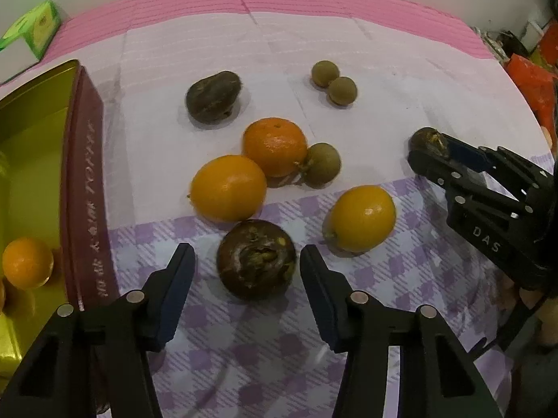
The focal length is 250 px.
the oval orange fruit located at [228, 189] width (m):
0.039
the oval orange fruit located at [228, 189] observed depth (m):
0.120
